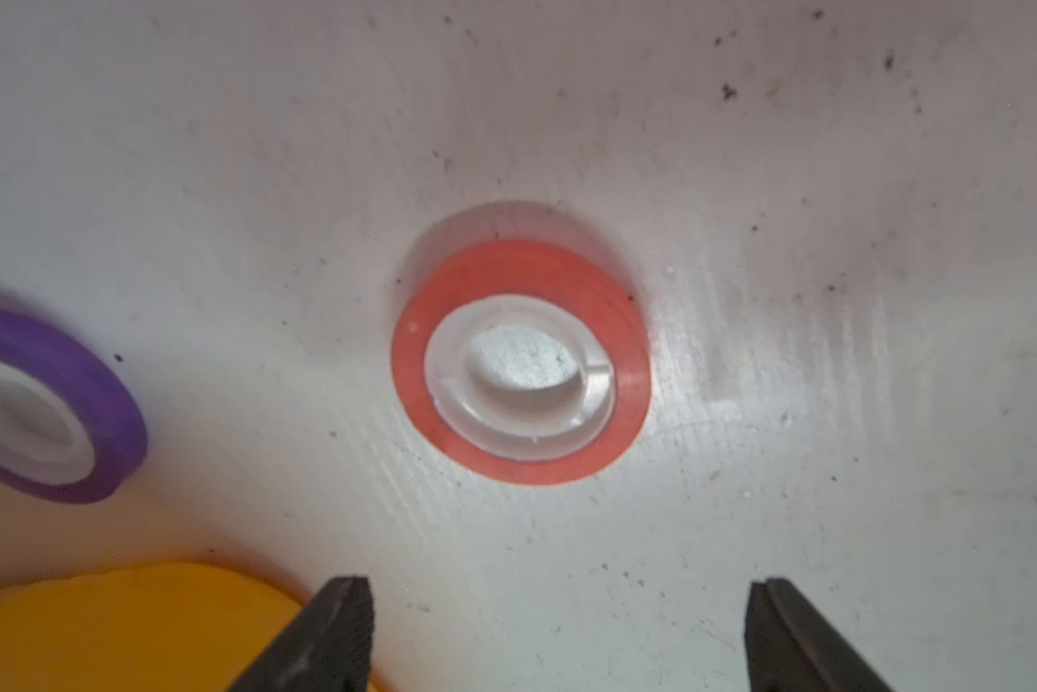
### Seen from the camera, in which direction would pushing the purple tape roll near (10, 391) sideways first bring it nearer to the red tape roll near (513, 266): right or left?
right

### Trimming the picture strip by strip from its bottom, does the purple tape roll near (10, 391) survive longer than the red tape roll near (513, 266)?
no

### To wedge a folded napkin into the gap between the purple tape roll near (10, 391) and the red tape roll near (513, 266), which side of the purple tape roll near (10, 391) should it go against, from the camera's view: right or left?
right

